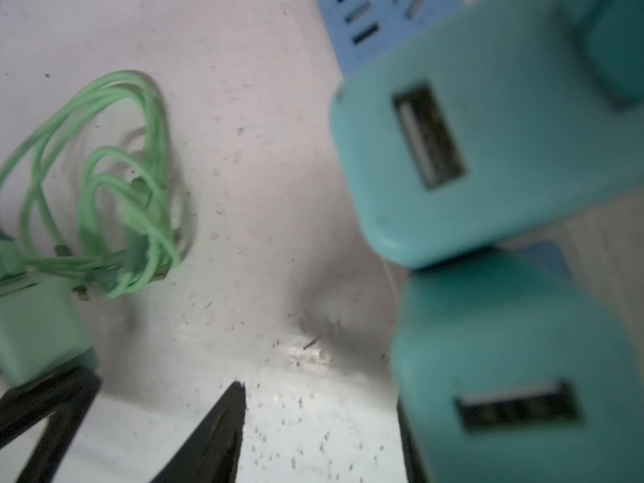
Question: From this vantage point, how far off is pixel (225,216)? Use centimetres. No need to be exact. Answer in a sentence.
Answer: Measured from the camera, pixel (225,216) is 13 centimetres away.

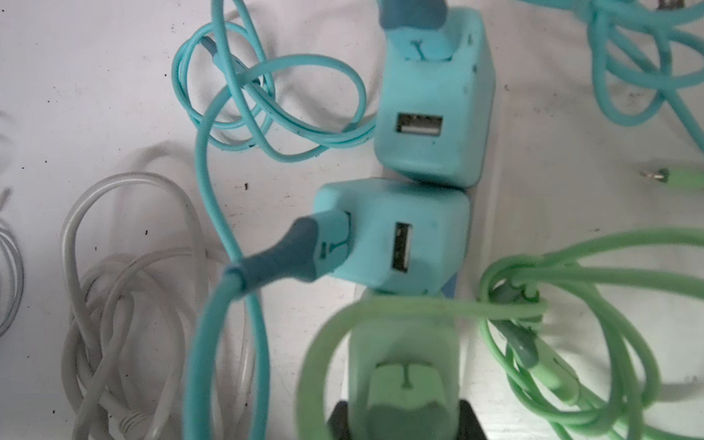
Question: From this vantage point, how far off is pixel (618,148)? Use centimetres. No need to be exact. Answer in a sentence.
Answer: Measured from the camera, pixel (618,148) is 13 centimetres away.

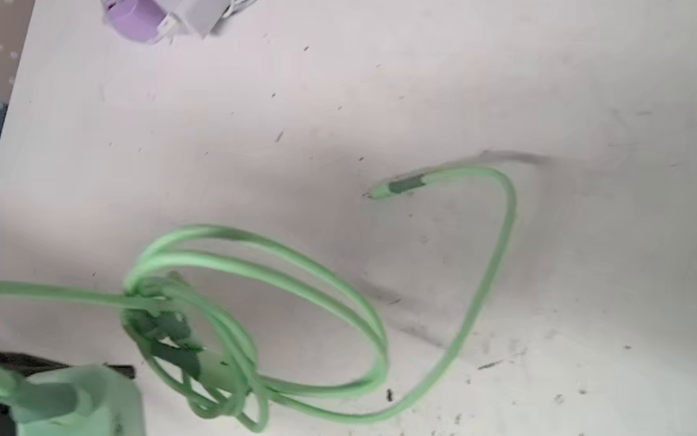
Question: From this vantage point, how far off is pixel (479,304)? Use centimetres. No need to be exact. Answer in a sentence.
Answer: Measured from the camera, pixel (479,304) is 25 centimetres away.

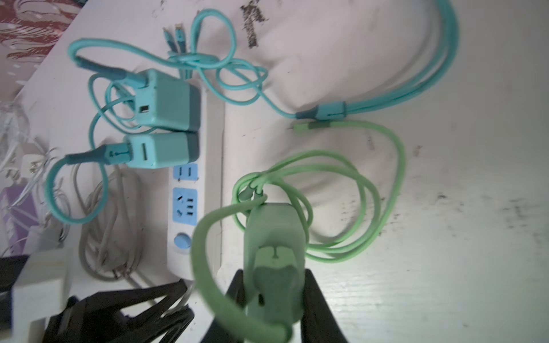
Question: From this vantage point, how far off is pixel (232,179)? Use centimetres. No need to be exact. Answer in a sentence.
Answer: Measured from the camera, pixel (232,179) is 21 centimetres away.

